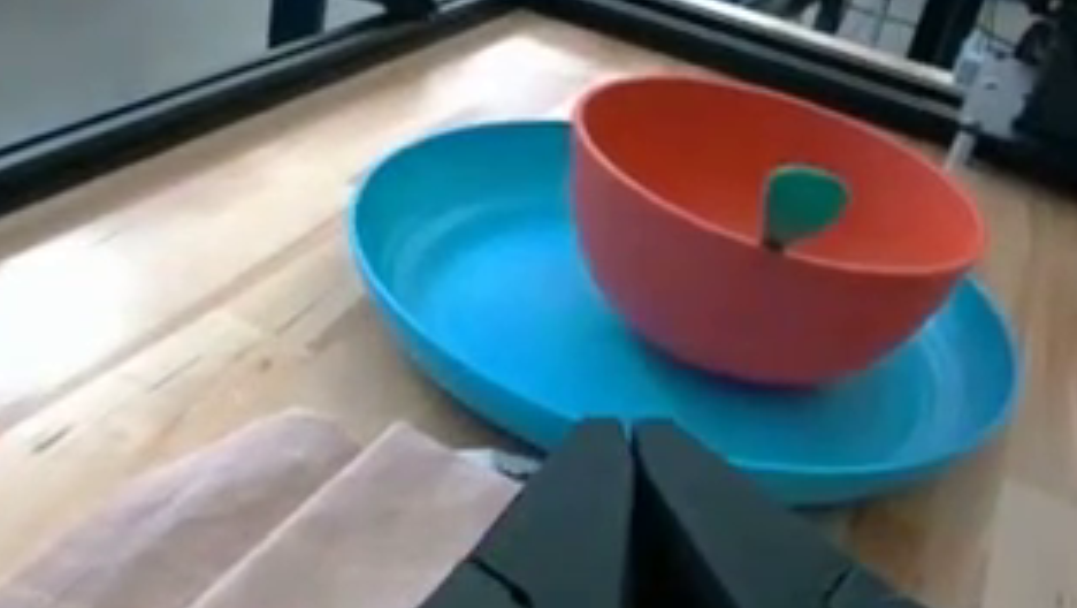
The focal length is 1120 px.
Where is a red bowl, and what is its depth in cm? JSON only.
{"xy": [785, 319], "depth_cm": 35.5}
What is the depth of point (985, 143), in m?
0.671
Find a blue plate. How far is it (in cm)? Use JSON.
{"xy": [502, 319], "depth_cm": 41.1}
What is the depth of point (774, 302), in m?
0.349
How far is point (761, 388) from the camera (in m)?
0.398
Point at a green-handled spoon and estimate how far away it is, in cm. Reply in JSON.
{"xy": [806, 198], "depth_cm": 40.6}
